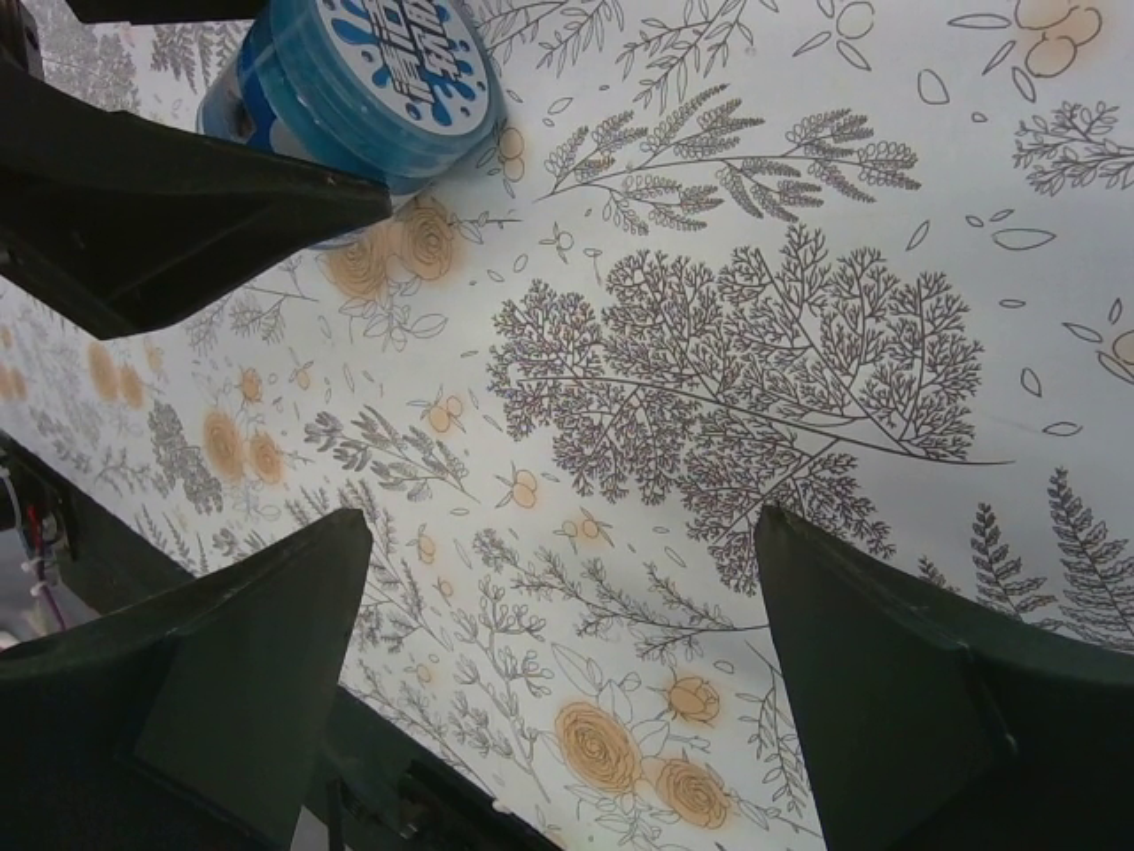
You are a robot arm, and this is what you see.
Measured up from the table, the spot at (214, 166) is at 3.7 inches.
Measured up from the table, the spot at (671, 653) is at 0.0 inches.
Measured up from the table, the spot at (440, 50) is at 0.9 inches.
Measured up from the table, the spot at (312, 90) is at 2.5 inches.
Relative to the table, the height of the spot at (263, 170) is 3.2 inches.
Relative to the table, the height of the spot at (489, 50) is 0.0 inches.
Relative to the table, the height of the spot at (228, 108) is 2.6 inches.
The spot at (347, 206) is 2.3 inches above the table.
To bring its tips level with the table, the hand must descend 3.0 inches.
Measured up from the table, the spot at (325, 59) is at 2.5 inches.
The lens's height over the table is 7.3 inches.
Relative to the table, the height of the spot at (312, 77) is 2.5 inches.
